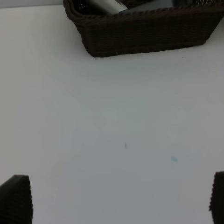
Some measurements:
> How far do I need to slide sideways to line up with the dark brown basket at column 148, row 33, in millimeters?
right by 61 mm
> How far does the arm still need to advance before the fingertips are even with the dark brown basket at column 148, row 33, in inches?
16.5 in
